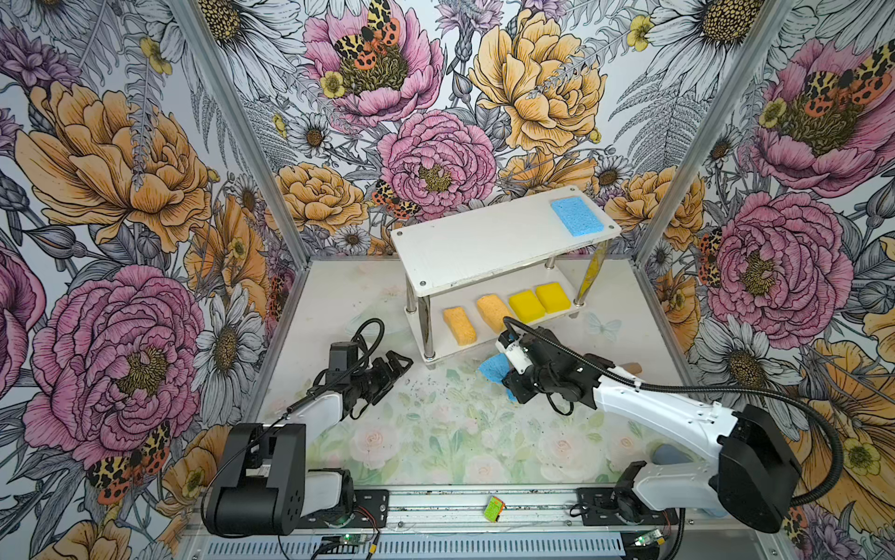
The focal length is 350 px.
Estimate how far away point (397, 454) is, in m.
0.827
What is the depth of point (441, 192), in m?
1.095
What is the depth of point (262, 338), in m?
1.031
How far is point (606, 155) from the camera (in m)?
1.002
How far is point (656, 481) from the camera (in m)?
0.599
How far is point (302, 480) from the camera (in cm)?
47.4
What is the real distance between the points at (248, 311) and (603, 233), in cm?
93.7
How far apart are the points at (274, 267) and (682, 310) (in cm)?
125.8
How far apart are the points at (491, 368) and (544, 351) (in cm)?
23.0
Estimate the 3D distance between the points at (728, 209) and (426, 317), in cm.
80.0
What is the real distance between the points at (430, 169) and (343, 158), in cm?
24.6
